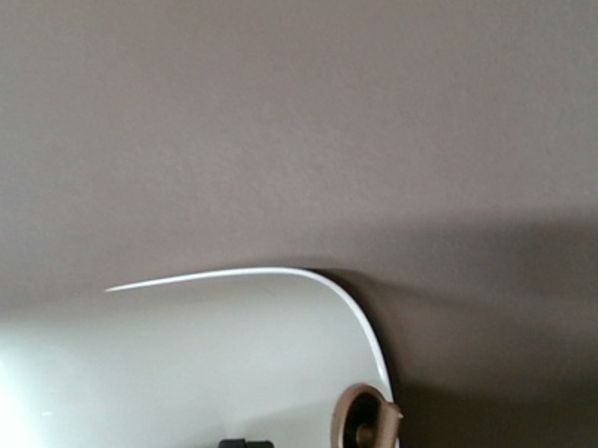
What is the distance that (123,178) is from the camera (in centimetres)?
36.2

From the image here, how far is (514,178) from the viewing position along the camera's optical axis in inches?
8.67

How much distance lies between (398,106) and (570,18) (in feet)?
0.230

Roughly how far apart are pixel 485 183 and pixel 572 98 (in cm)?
4.2

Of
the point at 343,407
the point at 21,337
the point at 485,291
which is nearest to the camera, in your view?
the point at 21,337

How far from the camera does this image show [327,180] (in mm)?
270

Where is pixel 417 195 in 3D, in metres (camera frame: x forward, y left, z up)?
(0.244, -0.050, 0.012)

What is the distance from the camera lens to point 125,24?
35.3 cm

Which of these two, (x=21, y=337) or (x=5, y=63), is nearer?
(x=21, y=337)

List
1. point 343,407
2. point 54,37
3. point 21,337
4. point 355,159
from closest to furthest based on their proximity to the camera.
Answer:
1. point 21,337
2. point 343,407
3. point 355,159
4. point 54,37

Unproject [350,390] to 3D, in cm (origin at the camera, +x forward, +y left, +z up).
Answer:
(21.1, -2.0, -6.3)

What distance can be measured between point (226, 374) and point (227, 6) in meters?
0.204

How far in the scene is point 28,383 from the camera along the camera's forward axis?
146 millimetres

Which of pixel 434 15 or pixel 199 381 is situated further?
pixel 434 15

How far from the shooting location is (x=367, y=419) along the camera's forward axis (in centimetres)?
21.6

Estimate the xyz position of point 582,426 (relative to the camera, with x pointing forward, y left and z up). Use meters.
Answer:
(0.207, -0.105, -0.075)

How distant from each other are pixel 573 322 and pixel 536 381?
0.028 meters

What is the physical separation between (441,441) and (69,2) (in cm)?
35.4

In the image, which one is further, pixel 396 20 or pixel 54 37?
pixel 54 37

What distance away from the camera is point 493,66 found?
0.224 meters

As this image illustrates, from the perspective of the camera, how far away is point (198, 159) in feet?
1.054

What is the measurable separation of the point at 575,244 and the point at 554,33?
76 millimetres

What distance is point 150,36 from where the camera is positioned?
0.340 metres
